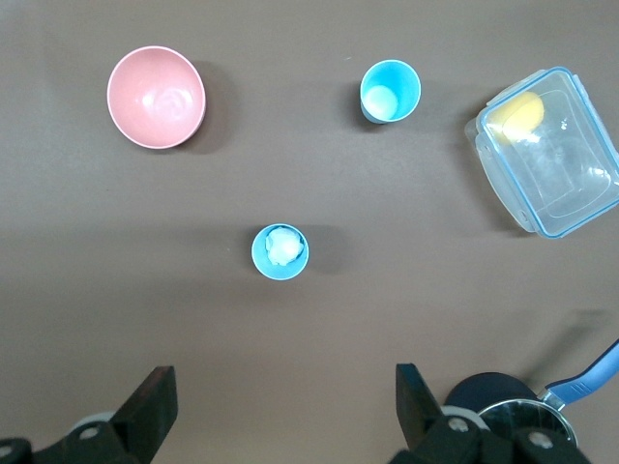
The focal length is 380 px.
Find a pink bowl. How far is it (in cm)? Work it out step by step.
Location: (156, 89)
Endpoints: (156, 46), (156, 148)
Apparent size = 148 - 46 = 102 px
True size: about 13.5 cm
Distance = focal length * true size / apparent size = 380 * 13.5 / 102 = 50.3 cm
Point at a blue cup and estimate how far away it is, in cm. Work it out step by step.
Location: (390, 84)
Endpoints: (390, 60), (390, 122)
Apparent size = 122 - 60 = 62 px
True size: about 8.7 cm
Distance = focal length * true size / apparent size = 380 * 8.7 / 62 = 53.3 cm
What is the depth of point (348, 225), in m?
0.574
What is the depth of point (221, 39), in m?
0.542
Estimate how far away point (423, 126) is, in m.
0.552
